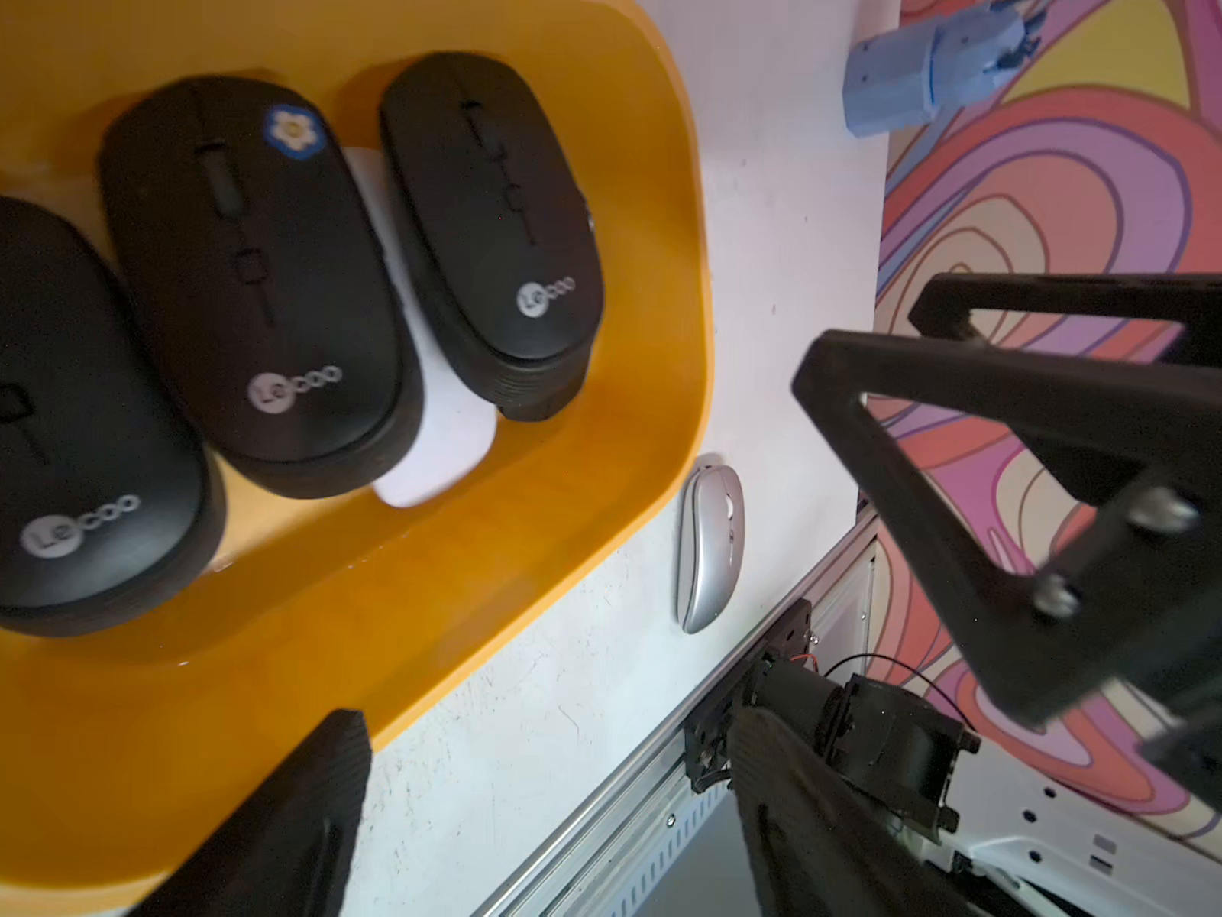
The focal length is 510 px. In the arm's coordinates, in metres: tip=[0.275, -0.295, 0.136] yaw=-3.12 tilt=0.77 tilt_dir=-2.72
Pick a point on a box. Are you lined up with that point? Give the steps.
Box: at (302, 635)
Where the gripper would land if it went straight down: (323, 551)
Gap right in the picture ≈ -0.012 m
Gap up in the picture ≈ -0.020 m
Picture right, in the arm's axes = (cos(yaw), sin(yaw)) = (cos(-3.12), sin(-3.12)) = (-1.000, -0.022)
Picture up, in the arm's axes = (-sin(yaw), cos(yaw)) = (0.022, -1.000)
Move = gap right × picture right + gap up × picture up = -0.012 × (-1.000, -0.022) + (-0.020) × (0.022, -1.000) = (0.012, 0.020) m
New position = tip + move = (0.275, -0.295) + (0.012, 0.020) = (0.287, -0.275) m
Length of the move = √(0.012² + 0.020²) = 0.023 m
Lined up (within 0.02 m)? 0.023 ≥ 0.02, so no
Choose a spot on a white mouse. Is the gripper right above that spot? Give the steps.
White mouse: at (444, 445)
Where the gripper would land if it went straight down: (323, 551)
Gap right in the picture ≈ 0.038 m
Gap up in the picture ≈ 0.034 m
Picture right, in the arm's axes = (cos(yaw), sin(yaw)) = (cos(-3.12), sin(-3.12)) = (-1.000, -0.022)
Picture up, in the arm's axes = (-sin(yaw), cos(yaw)) = (0.022, -1.000)
Move = gap right × picture right + gap up × picture up = 0.038 × (-1.000, -0.022) + 0.034 × (0.022, -1.000) = (-0.037, -0.035) m
New position = tip + move = (0.275, -0.295) + (-0.037, -0.035) = (0.238, -0.330) m
Length of the move = √((-0.037)² + (-0.035)²) = 0.051 m
Lined up (within 0.02 m)? 0.051 ≥ 0.02, so no
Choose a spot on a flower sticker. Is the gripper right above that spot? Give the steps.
Flower sticker: at (294, 131)
Where the gripper would land if it went straight down: (323, 551)
Gap right in the picture ≈ -0.011 m
Gap up in the picture ≈ 0.115 m
Picture right, in the arm's axes = (cos(yaw), sin(yaw)) = (cos(-3.12), sin(-3.12)) = (-1.000, -0.022)
Picture up, in the arm's axes = (-sin(yaw), cos(yaw)) = (0.022, -1.000)
Move = gap right × picture right + gap up × picture up = -0.011 × (-1.000, -0.022) + 0.115 × (0.022, -1.000) = (0.014, -0.115) m
New position = tip + move = (0.275, -0.295) + (0.014, -0.115) = (0.289, -0.410) m
Length of the move = √(0.014² + (-0.115)²) = 0.116 m
Lined up (within 0.02 m)? 0.116 ≥ 0.02, so no
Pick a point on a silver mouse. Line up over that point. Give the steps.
Silver mouse: at (708, 539)
Where the gripper would land if it went straight down: (323, 551)
Gap right in the picture ≈ 0.224 m
Gap up in the picture ≈ -0.046 m (measured parallel to the ground, though from here the point appears above the landing spot)
Picture right, in the arm's axes = (cos(yaw), sin(yaw)) = (cos(-3.12), sin(-3.12)) = (-1.000, -0.022)
Picture up, in the arm's axes = (-sin(yaw), cos(yaw)) = (0.022, -1.000)
Move = gap right × picture right + gap up × picture up = 0.224 × (-1.000, -0.022) + (-0.046) × (0.022, -1.000) = (-0.225, 0.041) m
New position = tip + move = (0.275, -0.295) + (-0.225, 0.041) = (0.050, -0.254) m
Length of the move = √((-0.225)² + 0.041²) = 0.229 m
Lined up before the move (within 0.02 m)? 0.229 ≥ 0.02, so no
